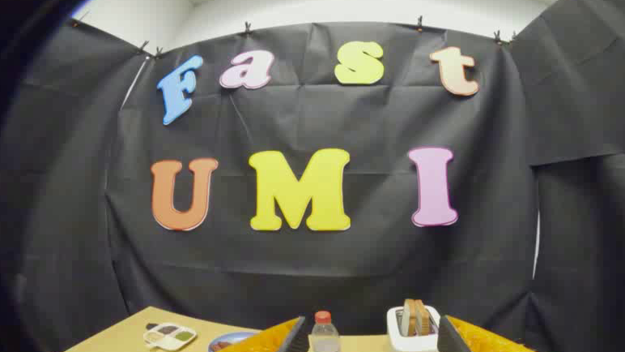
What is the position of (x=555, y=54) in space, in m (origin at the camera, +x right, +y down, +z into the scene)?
(0.785, -0.556, 0.505)

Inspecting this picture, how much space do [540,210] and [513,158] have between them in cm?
24.2

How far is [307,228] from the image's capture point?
33.00 inches

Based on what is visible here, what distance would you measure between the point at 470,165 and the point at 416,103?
0.319 m

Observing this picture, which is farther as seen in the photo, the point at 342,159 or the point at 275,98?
the point at 275,98

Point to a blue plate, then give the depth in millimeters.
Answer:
(228,338), 592 millimeters

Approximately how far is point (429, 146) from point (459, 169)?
0.136 metres

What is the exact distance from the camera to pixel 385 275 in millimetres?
768

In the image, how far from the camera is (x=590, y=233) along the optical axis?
388 millimetres

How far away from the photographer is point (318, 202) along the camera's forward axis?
85.1 centimetres

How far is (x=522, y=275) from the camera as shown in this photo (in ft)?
2.024

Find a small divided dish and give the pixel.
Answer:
(169, 336)

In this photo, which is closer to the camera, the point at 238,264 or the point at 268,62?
the point at 238,264

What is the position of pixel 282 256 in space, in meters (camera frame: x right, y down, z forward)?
(-0.108, 0.301, 0.833)

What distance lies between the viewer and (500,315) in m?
0.618

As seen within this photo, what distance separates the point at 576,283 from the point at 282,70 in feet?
4.440

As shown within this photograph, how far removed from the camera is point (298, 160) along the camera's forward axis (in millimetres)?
891

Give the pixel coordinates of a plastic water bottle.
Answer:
(326,346)

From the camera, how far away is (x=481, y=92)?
798 mm
